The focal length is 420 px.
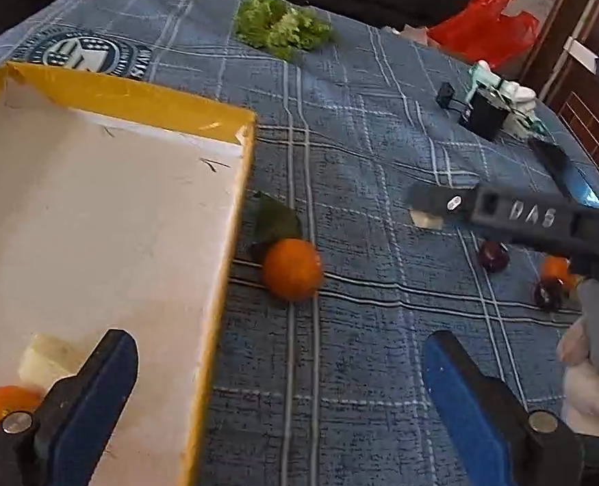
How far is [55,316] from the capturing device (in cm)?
19.4

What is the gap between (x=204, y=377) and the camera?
0.175 m

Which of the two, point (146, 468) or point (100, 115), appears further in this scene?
point (100, 115)

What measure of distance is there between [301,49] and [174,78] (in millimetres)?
219

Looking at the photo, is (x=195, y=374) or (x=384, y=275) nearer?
(x=195, y=374)

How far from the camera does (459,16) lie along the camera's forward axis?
3.726ft

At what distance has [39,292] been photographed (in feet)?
0.652

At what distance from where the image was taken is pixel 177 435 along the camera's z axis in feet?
0.579

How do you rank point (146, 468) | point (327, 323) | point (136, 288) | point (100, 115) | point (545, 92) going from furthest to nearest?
point (545, 92) > point (100, 115) > point (327, 323) > point (136, 288) > point (146, 468)

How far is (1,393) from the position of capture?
137 mm

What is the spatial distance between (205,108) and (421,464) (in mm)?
284

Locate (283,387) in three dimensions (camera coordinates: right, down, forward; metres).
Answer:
(-0.008, 0.077, 0.214)

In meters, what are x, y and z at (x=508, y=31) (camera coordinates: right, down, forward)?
(0.651, -0.637, 1.057)

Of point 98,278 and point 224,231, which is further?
point 224,231

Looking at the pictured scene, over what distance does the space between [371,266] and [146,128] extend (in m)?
0.205

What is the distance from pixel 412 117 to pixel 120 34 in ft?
1.185

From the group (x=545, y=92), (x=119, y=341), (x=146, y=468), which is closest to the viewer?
(x=119, y=341)

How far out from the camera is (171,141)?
316 mm

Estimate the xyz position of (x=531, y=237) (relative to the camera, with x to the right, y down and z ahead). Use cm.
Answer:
(10.0, -0.1, 16.2)

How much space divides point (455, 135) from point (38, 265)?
1.441ft

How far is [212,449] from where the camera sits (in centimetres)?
18.0

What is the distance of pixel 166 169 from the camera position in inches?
11.59

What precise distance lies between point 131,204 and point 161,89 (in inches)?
3.87
